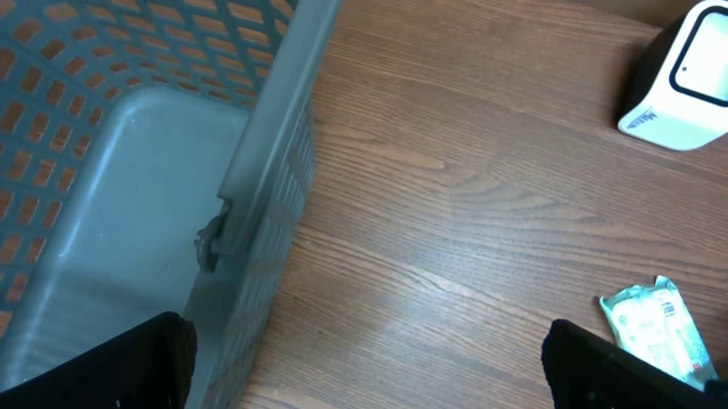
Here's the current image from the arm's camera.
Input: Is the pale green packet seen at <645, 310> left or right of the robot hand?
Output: Right, I think.
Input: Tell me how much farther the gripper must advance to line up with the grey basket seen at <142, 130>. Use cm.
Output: 32.3 cm from the fingertips.
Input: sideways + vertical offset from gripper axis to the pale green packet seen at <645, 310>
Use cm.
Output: You'd move 28.3 cm to the right and 18.5 cm down.
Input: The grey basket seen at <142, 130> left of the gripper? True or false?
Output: true
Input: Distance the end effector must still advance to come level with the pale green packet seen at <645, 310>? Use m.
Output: 0.215 m in the pointing direction.
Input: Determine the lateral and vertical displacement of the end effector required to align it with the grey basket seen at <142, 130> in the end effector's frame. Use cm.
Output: Aligning the claw with the grey basket seen at <142, 130> in gripper coordinates takes 24.2 cm to the left and 2.9 cm down.
